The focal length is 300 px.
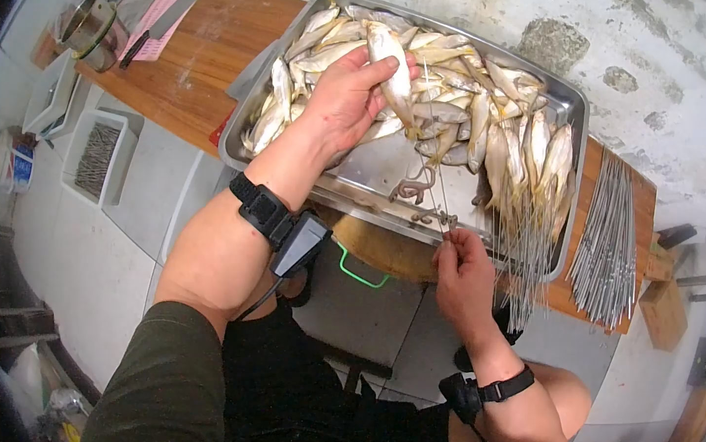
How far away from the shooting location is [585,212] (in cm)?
51.8

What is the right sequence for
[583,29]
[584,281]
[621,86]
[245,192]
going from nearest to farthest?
1. [245,192]
2. [583,29]
3. [621,86]
4. [584,281]

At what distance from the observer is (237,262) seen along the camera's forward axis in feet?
0.916

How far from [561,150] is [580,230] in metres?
0.252

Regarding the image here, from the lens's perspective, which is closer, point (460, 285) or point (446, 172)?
point (460, 285)

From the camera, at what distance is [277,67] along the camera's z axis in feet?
1.543

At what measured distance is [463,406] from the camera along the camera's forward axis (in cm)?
32.5

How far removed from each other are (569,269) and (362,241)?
0.433 m

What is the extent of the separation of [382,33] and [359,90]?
0.080m

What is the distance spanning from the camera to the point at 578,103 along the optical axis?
43.3cm

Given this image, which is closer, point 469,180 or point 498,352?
point 498,352

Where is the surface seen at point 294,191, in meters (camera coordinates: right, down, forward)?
(-0.060, -0.029, 0.299)

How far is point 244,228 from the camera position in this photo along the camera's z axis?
275 mm

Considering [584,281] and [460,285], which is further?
[584,281]

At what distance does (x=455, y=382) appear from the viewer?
0.346 m

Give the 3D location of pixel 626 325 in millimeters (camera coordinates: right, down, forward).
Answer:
(636, 276, 472)

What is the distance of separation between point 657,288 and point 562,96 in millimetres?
1007

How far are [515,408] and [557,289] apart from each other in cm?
33.6

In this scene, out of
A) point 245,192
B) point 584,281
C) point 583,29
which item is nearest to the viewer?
point 245,192

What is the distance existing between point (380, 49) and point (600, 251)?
0.604 metres

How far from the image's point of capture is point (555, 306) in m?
0.493

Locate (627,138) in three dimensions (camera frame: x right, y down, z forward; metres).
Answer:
(0.620, -0.192, 0.460)

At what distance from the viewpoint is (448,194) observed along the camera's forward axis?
466 millimetres
